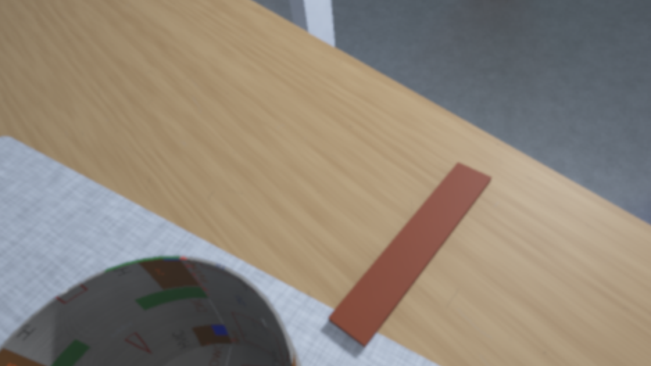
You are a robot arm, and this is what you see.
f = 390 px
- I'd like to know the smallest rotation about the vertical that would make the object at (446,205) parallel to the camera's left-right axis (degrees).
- about 50 deg
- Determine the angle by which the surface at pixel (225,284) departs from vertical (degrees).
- about 1 deg
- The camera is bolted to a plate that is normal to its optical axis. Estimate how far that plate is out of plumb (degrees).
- about 48 deg
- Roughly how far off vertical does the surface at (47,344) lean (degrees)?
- about 1 deg
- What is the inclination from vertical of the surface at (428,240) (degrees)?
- about 90 deg
